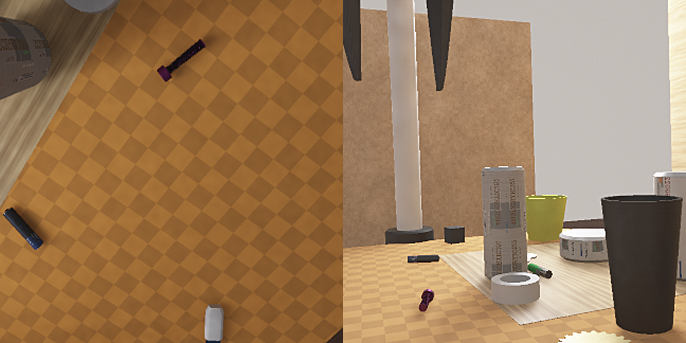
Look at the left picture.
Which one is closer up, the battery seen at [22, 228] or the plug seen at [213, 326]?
The battery.
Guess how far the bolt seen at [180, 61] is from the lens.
29.2 centimeters.
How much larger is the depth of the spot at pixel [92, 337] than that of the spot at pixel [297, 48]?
7.5 centimeters.
